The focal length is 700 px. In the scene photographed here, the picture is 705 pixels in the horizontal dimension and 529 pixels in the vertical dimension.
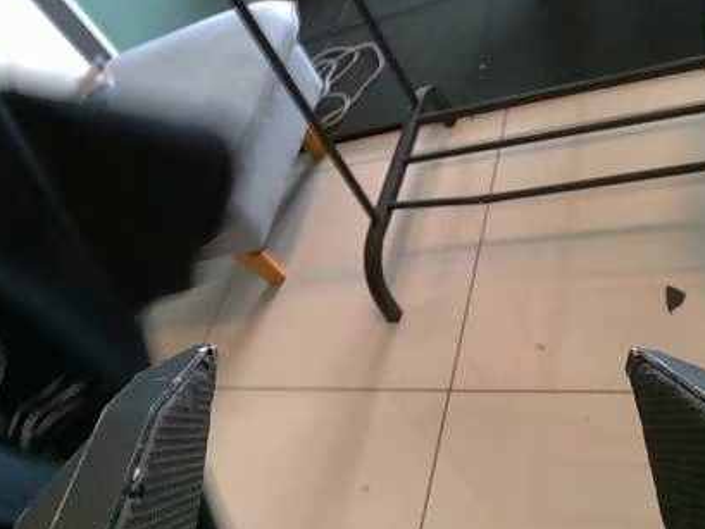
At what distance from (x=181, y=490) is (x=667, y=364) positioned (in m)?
0.07

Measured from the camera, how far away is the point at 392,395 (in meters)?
1.05

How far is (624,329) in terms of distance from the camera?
37.64 inches

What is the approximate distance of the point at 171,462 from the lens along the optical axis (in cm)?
8.5

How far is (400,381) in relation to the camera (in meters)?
1.06

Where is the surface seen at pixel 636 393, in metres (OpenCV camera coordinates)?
(0.045, 0.020, 0.109)

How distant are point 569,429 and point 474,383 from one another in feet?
0.50

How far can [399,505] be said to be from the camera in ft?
3.12

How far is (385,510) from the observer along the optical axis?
0.95 metres

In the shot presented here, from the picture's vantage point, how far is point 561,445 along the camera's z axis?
0.90m

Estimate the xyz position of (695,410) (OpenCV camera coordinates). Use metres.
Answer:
(0.044, 0.019, 0.089)

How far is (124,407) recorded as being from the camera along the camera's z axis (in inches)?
3.55

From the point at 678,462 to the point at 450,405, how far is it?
93.3 cm

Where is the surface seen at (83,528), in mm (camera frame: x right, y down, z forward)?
(-27, 27, 70)

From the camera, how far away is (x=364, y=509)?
38.12 inches
